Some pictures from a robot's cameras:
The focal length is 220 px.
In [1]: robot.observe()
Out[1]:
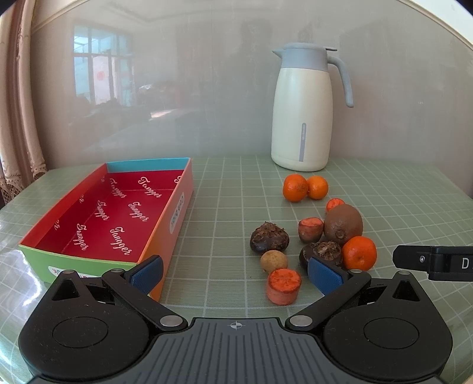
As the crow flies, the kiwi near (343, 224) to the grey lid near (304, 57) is 31.4 centimeters.
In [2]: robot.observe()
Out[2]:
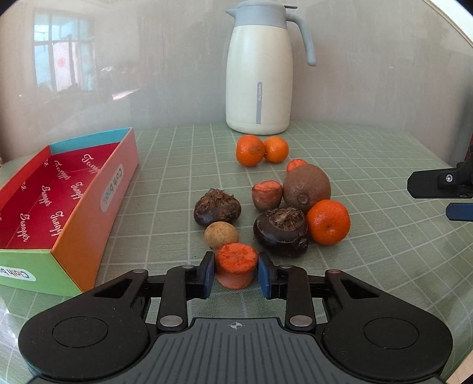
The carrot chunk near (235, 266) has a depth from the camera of 13.2 centimeters.
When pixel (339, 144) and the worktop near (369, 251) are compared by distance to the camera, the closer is the worktop near (369, 251).
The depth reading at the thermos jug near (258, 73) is 32.5 centimeters.
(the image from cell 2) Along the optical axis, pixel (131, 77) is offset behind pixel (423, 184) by 28.6 centimeters.
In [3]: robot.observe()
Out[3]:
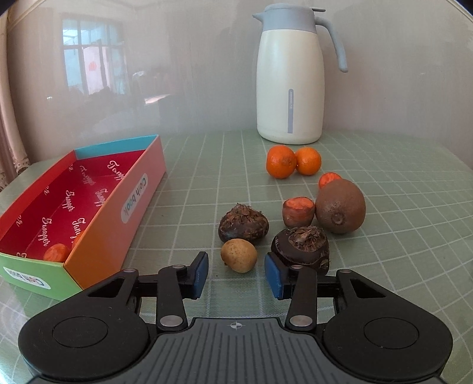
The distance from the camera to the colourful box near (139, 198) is 21.7 centimeters.
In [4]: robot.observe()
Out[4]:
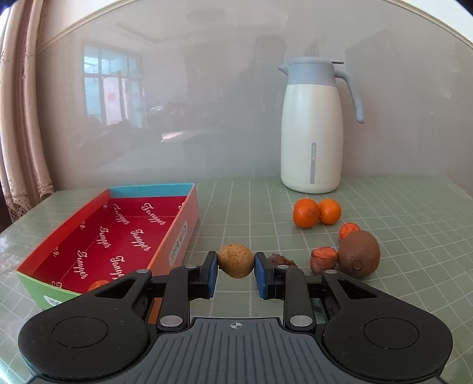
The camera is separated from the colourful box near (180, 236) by 24.8 centimeters.
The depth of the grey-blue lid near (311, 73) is 32.7 centimeters.
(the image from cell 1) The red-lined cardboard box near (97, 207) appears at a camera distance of 31.9 centimeters.
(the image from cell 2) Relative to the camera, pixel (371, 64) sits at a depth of 42.1 centimeters.
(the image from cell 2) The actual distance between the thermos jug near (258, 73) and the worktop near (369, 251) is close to 31.6 centimeters.
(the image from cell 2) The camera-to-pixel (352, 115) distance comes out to 50.8 centimeters.
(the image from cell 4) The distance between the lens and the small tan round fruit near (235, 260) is 13.3 centimeters.
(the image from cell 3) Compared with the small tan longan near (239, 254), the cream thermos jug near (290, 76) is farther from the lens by 15.3 centimeters.
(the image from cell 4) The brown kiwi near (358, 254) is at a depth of 19.0 centimeters.
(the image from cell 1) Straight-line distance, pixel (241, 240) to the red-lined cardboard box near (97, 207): 24.8 centimeters.
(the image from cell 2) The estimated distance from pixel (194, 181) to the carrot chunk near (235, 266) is 15.9 centimeters.
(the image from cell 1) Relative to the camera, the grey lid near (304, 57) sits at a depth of 33.0 centimeters.
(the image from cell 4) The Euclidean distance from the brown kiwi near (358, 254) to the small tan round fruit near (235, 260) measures 13.5 centimeters.
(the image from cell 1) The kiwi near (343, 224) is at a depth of 22.2 centimeters.
